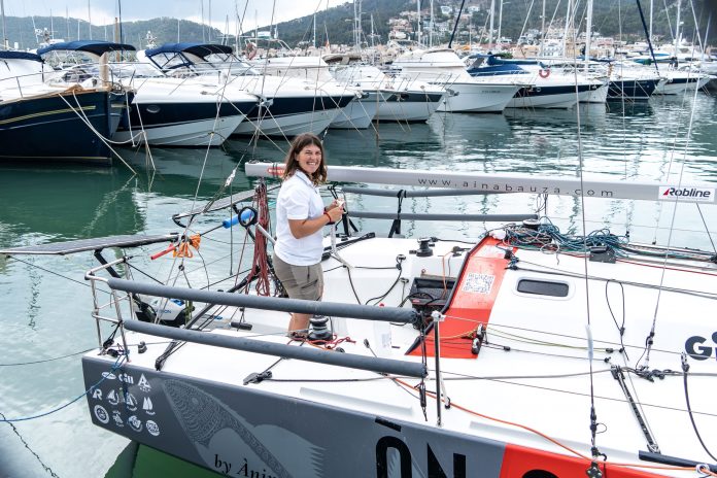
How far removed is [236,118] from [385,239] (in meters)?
14.3

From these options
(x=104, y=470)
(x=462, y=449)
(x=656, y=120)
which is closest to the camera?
(x=462, y=449)

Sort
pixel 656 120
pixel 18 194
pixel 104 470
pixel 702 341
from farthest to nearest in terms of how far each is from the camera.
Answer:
pixel 656 120 → pixel 18 194 → pixel 104 470 → pixel 702 341

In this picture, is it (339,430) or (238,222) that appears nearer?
(339,430)

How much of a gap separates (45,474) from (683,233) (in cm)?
906

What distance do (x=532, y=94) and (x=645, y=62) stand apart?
65.7ft

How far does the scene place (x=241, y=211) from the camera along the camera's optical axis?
4.78 metres

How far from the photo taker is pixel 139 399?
3826 mm

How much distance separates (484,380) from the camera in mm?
3547

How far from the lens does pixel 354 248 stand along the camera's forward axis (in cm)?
561

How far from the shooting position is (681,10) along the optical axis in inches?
203

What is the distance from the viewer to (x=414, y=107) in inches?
1068

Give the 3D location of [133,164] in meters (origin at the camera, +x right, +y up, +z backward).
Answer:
(-6.11, 2.03, -17.39)

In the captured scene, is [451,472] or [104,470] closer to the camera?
[451,472]

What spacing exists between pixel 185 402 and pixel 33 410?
6.83ft

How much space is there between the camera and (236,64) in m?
23.8

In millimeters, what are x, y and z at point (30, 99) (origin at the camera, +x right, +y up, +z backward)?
(-8100, 3446, -15820)

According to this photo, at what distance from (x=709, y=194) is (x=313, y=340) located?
267 cm

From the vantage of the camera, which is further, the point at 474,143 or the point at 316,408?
the point at 474,143

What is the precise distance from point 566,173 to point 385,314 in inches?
549

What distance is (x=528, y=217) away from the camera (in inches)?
231

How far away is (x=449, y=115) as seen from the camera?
102 ft

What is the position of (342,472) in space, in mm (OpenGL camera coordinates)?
(-84, -1225, -3365)
